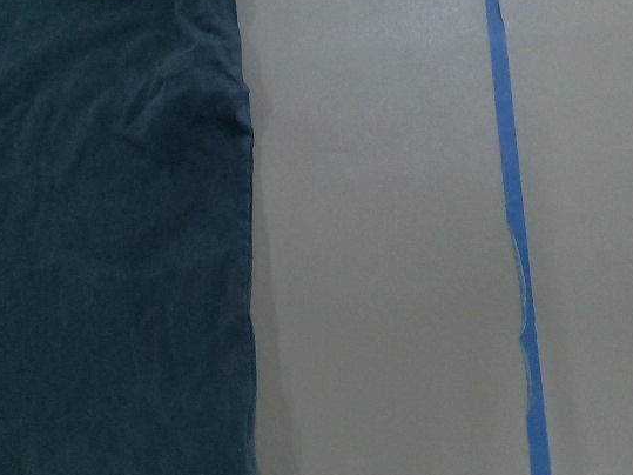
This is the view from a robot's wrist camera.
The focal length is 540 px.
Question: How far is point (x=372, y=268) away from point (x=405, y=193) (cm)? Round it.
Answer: 5 cm

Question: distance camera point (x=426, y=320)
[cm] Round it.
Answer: 30 cm

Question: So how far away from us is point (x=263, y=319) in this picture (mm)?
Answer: 310 mm

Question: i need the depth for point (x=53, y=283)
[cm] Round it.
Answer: 33 cm

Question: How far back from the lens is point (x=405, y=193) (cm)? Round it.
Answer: 31 cm

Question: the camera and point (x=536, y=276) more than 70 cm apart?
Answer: No

